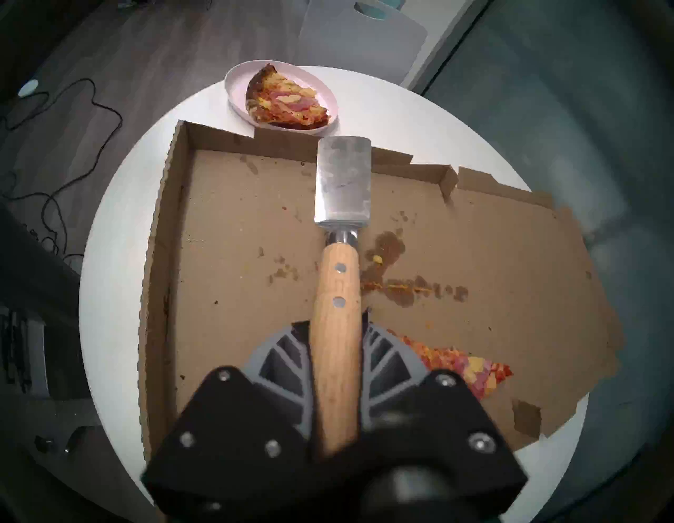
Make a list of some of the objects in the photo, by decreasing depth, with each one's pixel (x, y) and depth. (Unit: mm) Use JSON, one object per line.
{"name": "white chair", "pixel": [333, 33], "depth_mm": 809}
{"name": "cardboard pizza box", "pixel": [466, 260], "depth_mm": 395}
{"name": "pink plate", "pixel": [237, 80], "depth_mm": 391}
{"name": "pizza slice", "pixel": [272, 98], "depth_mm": 372}
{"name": "pizza slice", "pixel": [482, 376], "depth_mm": 299}

